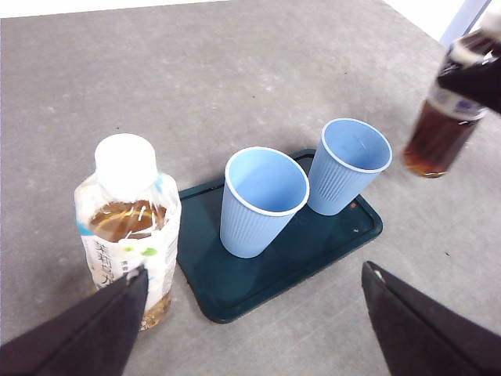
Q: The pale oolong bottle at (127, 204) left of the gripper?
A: Yes
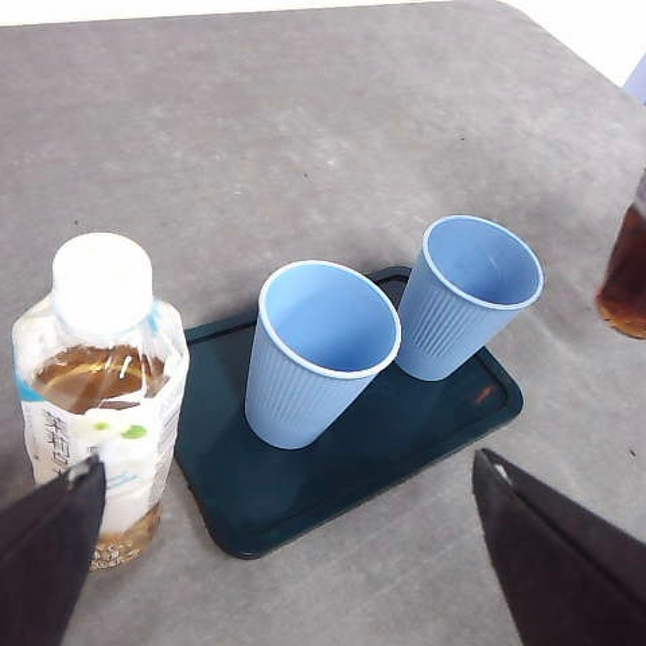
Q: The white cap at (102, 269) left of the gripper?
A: Yes
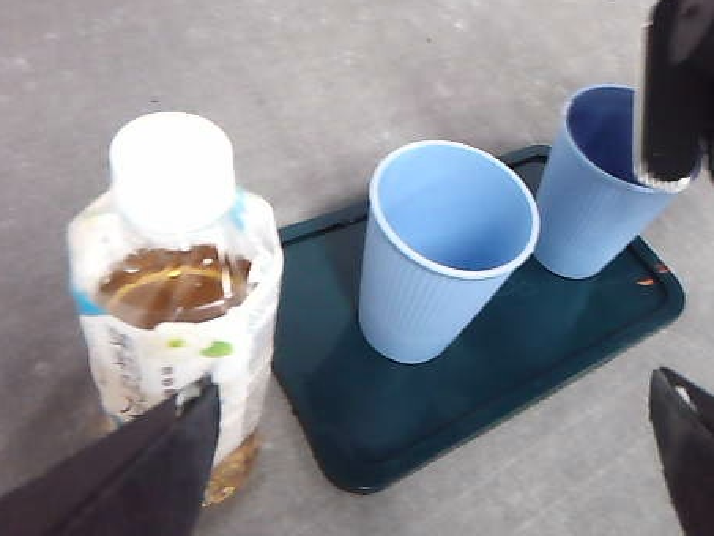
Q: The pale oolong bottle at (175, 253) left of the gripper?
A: Yes
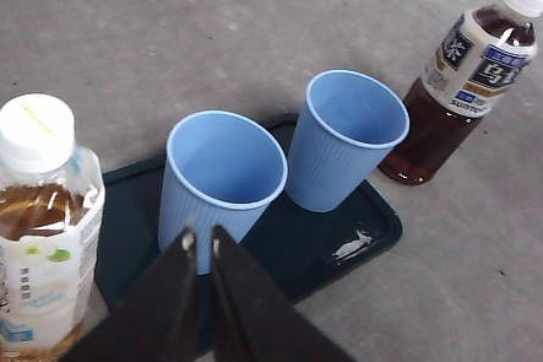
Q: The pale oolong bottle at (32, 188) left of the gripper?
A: Yes
